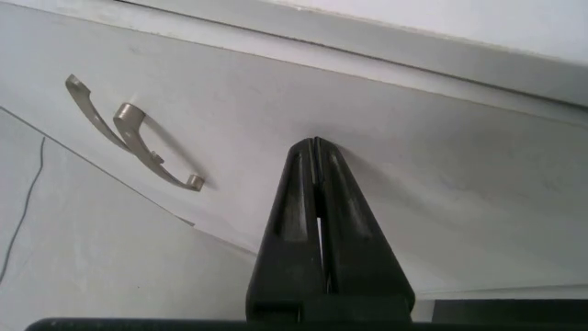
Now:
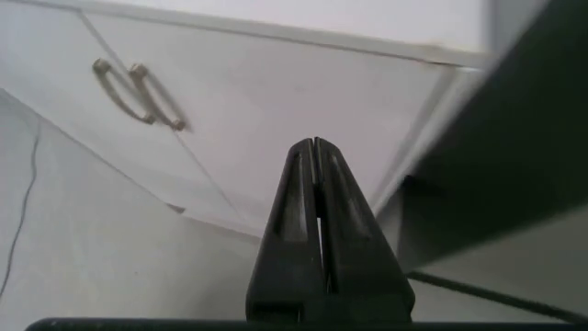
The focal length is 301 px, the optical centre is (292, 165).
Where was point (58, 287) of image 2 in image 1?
[55, 292]
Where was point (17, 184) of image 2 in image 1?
[25, 173]
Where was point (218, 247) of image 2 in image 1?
[230, 266]
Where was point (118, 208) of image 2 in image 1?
[125, 210]
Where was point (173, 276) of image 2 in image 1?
[178, 293]
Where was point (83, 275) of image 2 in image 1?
[82, 281]
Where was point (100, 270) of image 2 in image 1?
[101, 278]
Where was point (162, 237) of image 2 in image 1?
[169, 248]
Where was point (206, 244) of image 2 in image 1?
[217, 261]
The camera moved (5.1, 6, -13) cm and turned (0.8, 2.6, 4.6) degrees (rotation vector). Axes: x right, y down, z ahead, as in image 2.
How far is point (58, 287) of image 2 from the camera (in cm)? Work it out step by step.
Match in image 1: (55, 292)
Lens distortion: small
With the camera's turn undone = (55, 292) rotated by (-0.8, -2.6, -4.6) degrees = (42, 322)
Shift in y = 322 - 287 = 35 px
Pixels from centre = 322 - 165 = 157 px
Depth = (focal length * move down - pixels from centre * move ahead) / shift = (301 * 6 - 157 * (-13)) / 35 = (1806 - (-2041)) / 35 = 3847 / 35 = 109.9 cm
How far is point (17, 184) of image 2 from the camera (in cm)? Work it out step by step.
Match in image 1: (25, 173)
Lens distortion: small
With the camera's turn undone = (25, 173) rotated by (-0.8, -2.6, -4.6) degrees = (1, 201)
Shift in y = 201 - 184 = 17 px
Pixels from centre = 201 - 165 = 36 px
Depth = (focal length * move down - pixels from centre * move ahead) / shift = (301 * 6 - 36 * (-13)) / 17 = (1806 - (-468)) / 17 = 2274 / 17 = 133.8 cm
